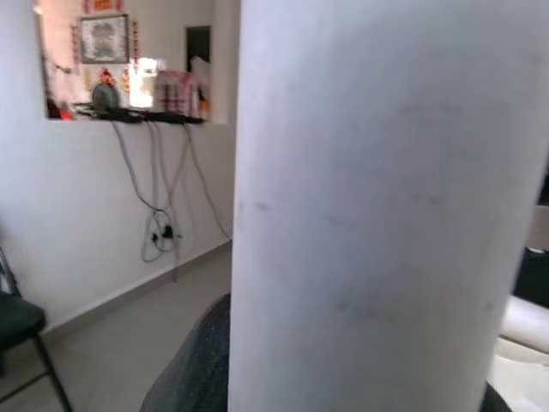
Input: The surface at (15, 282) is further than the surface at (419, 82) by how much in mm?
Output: 927 mm
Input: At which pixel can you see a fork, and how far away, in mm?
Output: no fork in this image
